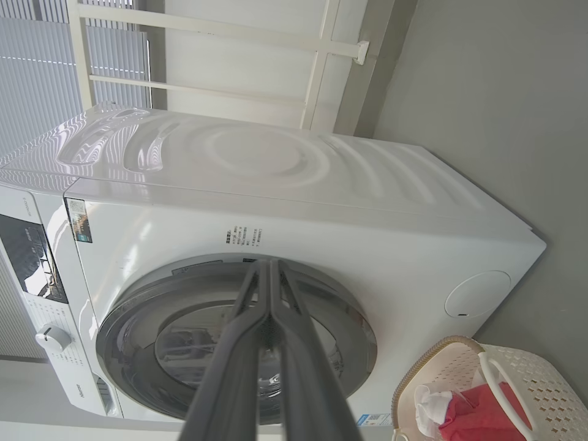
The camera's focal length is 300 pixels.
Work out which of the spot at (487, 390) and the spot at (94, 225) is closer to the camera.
spot at (94, 225)
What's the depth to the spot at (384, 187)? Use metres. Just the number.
0.559
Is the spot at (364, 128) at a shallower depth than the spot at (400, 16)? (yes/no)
no
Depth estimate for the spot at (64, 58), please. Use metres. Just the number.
1.174
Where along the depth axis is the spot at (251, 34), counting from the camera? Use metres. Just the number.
1.129
